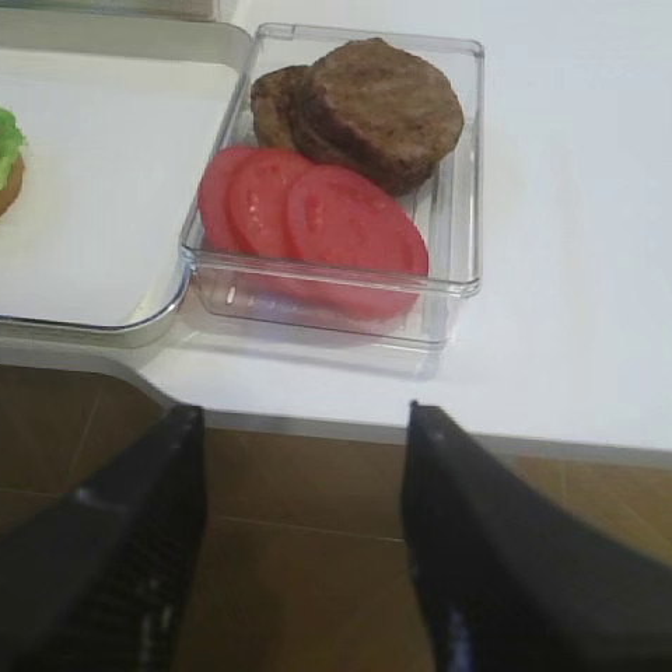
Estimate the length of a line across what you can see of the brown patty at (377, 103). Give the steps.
Real size ≈ 8.7 cm
Opposite edges: (310, 70), (455, 143)
Size in the image = sqrt((455 - 310)^2 + (143 - 70)^2) = 162 px
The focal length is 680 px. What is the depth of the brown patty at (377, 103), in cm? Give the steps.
Distance = focal length * real size / size in the image = 680 * 8.7 / 162 = 36.5 cm
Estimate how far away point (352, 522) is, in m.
1.146
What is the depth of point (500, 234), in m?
0.377
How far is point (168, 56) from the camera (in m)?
0.470
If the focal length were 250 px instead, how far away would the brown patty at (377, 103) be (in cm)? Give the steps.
Distance = focal length * real size / size in the image = 250 * 8.7 / 162 = 13.4 cm
